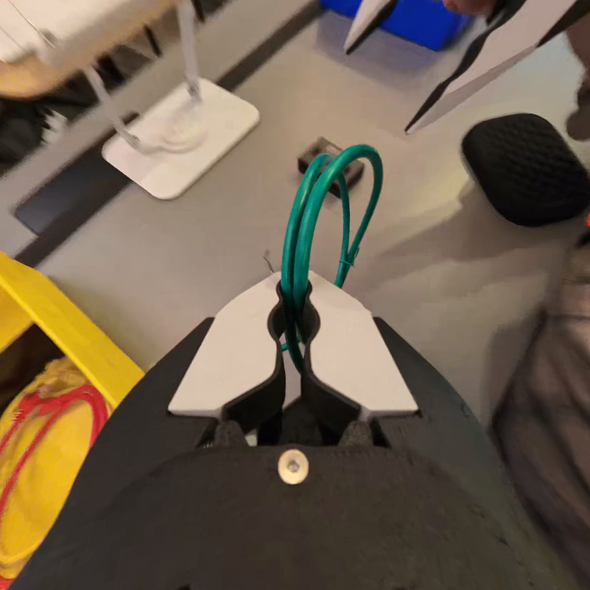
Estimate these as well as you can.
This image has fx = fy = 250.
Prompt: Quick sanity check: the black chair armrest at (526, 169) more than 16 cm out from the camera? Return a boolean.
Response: True

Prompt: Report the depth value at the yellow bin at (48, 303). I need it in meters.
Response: 0.258 m.

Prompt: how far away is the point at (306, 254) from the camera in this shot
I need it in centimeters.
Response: 10.1 cm.

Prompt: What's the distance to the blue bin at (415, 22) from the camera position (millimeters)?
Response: 428 mm.

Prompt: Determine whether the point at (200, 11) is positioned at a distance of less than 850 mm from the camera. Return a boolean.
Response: False

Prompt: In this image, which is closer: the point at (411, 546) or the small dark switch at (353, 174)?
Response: The point at (411, 546).

